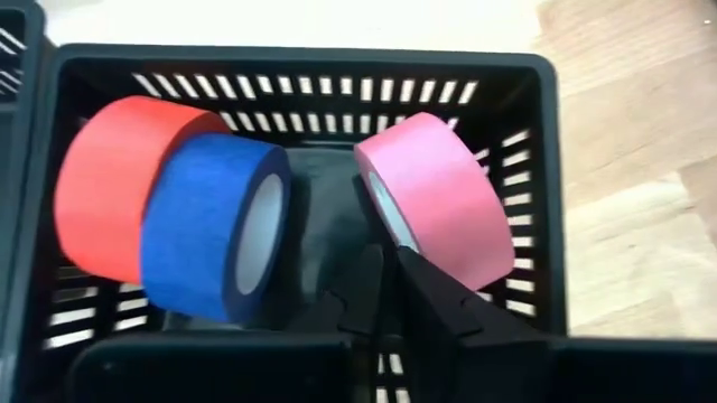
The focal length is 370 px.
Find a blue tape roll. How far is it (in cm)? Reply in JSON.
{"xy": [215, 214], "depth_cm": 10.1}
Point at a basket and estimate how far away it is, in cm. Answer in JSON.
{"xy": [305, 99], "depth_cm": 12.9}
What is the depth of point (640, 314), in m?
0.154
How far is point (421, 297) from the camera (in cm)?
7.8
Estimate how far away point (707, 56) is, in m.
0.170
